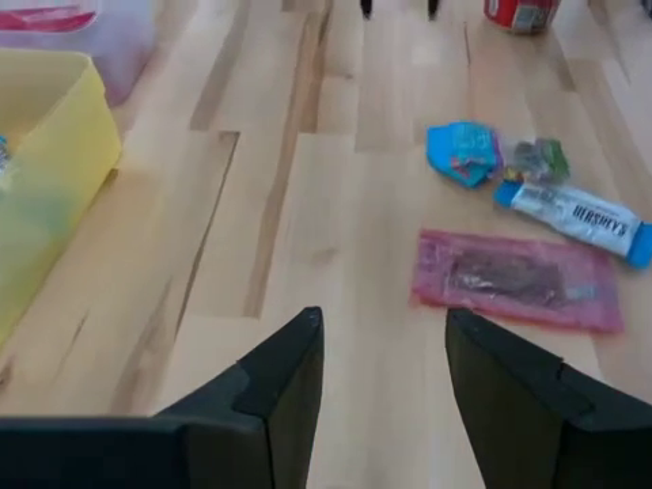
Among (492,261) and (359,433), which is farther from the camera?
(492,261)

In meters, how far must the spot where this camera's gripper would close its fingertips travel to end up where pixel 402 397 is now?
0.119

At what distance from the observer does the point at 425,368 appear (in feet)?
0.723

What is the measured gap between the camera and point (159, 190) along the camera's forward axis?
0.999ft

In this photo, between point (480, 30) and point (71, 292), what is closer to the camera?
point (71, 292)

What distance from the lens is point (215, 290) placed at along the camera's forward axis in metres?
0.255

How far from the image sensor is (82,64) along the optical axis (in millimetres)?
292

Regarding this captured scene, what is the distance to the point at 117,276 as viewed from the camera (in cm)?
26.5

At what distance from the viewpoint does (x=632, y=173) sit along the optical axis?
11.46 inches

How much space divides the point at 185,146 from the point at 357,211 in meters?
0.143

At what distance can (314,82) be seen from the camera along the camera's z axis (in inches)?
14.57

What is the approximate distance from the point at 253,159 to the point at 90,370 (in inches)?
6.62

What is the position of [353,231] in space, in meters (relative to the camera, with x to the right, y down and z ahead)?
(0.018, -0.008, 0.274)

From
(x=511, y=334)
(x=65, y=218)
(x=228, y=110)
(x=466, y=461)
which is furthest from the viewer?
(x=228, y=110)

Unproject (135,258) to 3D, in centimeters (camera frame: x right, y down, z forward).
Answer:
(-11.5, 0.9, 27.2)

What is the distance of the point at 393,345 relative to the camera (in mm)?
228

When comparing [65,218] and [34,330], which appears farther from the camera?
[65,218]

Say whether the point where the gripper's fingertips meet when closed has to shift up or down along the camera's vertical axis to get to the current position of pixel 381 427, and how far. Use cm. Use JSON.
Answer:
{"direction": "down", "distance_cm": 6.6}

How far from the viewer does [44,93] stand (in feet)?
1.037

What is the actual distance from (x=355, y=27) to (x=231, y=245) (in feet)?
0.876

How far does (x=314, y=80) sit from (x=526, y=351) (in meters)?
0.336

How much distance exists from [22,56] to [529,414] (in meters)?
0.358

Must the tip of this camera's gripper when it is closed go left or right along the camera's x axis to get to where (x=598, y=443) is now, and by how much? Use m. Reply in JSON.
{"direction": "right", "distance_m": 0.017}

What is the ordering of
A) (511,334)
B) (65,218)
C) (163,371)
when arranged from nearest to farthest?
(511,334) → (163,371) → (65,218)

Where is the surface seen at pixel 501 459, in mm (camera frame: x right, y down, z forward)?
(31, 38, 75)

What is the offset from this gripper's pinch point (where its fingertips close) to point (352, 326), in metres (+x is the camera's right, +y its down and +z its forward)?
(-0.001, 0.024, 0.128)

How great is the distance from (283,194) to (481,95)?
18.4cm
